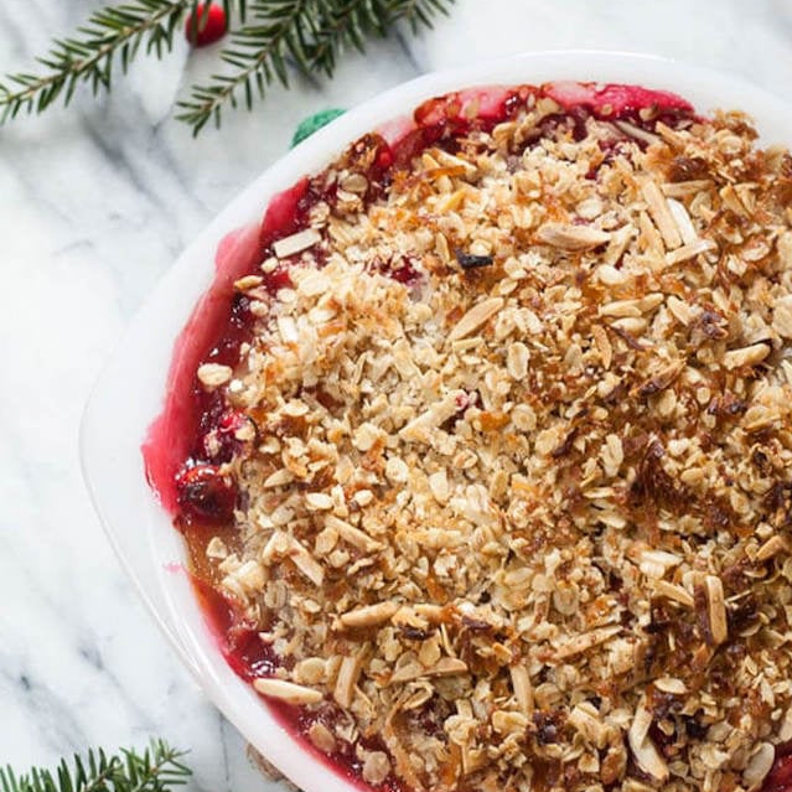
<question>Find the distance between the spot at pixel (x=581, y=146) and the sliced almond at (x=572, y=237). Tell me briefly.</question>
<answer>approx 3.3 cm</answer>
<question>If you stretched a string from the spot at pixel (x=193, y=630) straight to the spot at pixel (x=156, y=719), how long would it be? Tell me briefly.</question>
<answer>It's about 8.0 cm.</answer>
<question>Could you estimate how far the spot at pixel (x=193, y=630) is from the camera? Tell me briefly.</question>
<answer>64.5 cm, roughly.</answer>
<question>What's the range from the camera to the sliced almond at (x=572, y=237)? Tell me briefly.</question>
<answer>Its depth is about 62.4 cm.</answer>
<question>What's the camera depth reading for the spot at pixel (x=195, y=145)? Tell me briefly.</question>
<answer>The depth is 73.0 cm.</answer>
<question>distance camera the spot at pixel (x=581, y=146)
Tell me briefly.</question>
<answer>Depth: 64.5 cm.</answer>
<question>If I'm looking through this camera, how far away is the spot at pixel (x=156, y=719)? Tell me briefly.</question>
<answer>It's roughly 71.6 cm from the lens.</answer>
